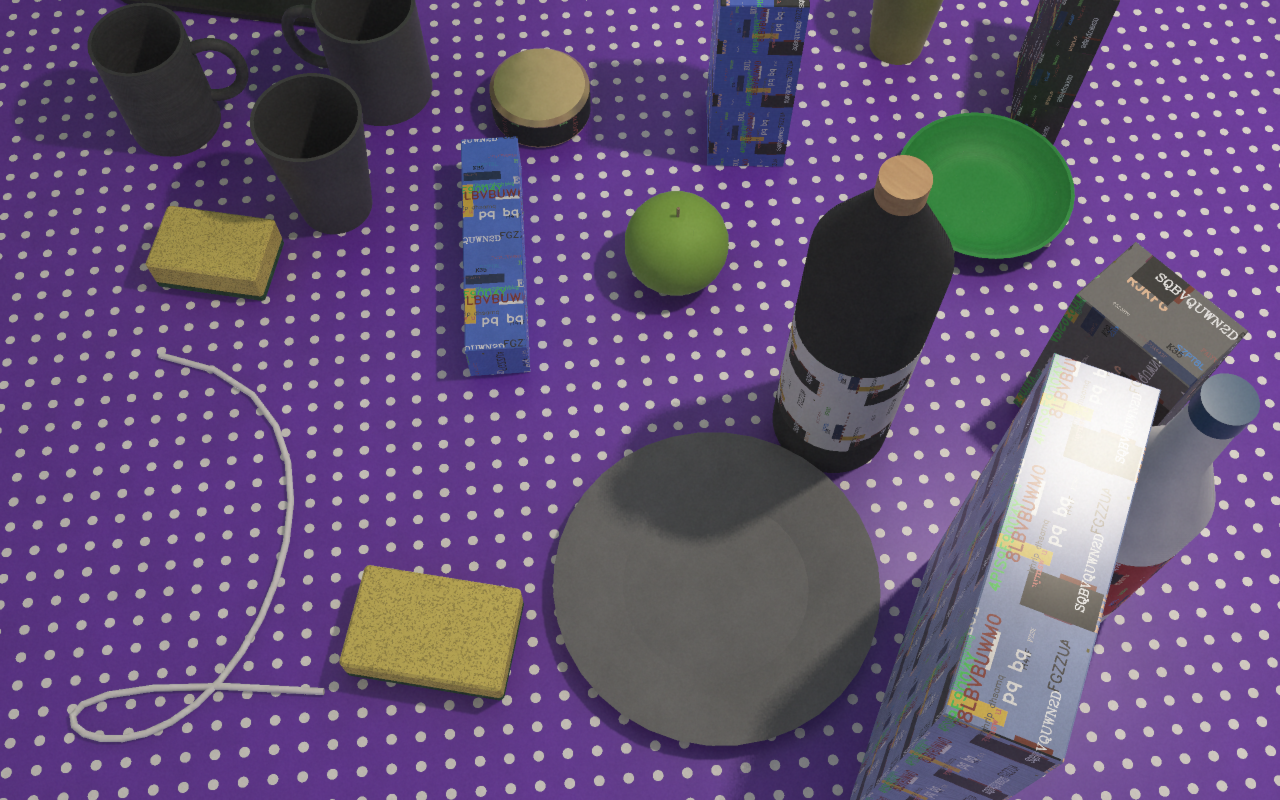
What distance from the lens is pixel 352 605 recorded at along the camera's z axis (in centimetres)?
92.8

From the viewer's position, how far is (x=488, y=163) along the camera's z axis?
105.1 cm

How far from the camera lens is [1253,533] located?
37.63 inches

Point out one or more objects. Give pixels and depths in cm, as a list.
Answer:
- can (540, 97): 108.9 cm

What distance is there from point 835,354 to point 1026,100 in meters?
0.384

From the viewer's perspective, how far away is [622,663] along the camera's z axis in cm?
89.9

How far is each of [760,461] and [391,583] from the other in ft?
0.924

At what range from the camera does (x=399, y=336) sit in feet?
3.368

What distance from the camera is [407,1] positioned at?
1075mm

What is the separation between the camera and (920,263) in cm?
75.1

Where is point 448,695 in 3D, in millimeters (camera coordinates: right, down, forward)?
(-133, 205, 900)

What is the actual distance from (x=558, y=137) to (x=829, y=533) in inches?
16.14

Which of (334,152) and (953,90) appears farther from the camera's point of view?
(953,90)

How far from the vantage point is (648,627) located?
91.8cm

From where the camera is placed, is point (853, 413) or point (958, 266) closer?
point (853, 413)

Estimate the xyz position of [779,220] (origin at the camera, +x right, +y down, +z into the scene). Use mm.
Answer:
(116, -149, 1077)

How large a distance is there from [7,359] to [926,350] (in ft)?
2.363

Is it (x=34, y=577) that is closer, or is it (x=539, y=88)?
(x=34, y=577)
